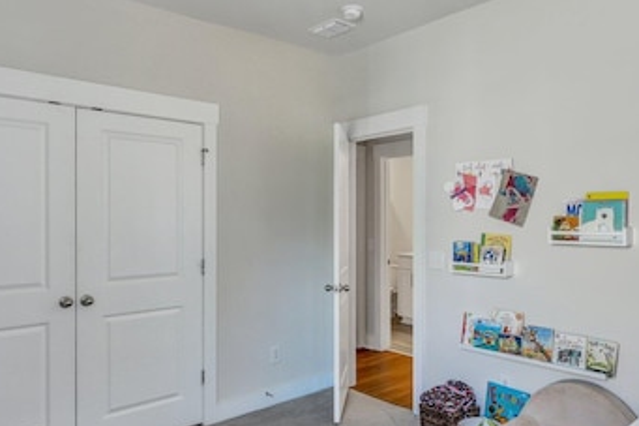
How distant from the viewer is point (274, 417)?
3.41 meters

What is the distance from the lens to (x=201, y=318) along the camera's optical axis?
334cm

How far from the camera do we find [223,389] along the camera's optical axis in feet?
11.3

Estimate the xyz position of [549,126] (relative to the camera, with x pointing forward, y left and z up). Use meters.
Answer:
(2.64, -1.26, 0.47)

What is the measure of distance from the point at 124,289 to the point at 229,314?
0.71 metres

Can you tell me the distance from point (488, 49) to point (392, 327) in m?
3.96

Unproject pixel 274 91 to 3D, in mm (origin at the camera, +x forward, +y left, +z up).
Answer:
(3678, 309, 875)

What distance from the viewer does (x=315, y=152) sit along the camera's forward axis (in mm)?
3906

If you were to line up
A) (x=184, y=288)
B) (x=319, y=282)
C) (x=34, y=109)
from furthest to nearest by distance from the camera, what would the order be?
(x=319, y=282), (x=184, y=288), (x=34, y=109)

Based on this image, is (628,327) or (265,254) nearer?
(628,327)

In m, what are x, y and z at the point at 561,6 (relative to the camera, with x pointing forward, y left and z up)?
(2.59, -1.30, 1.10)

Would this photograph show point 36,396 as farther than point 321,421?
No

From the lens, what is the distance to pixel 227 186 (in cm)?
346

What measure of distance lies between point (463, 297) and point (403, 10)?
1.81 metres

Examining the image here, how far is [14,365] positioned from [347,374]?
2.05m

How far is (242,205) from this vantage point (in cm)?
353

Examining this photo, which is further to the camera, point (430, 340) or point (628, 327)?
point (430, 340)

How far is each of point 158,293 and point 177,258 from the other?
241 millimetres

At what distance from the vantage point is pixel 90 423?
2933 mm

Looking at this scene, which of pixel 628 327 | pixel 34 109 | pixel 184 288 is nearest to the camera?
pixel 628 327

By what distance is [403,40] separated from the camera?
3.47 m

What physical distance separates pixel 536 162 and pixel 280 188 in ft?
5.93

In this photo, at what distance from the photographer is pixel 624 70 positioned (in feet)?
7.66
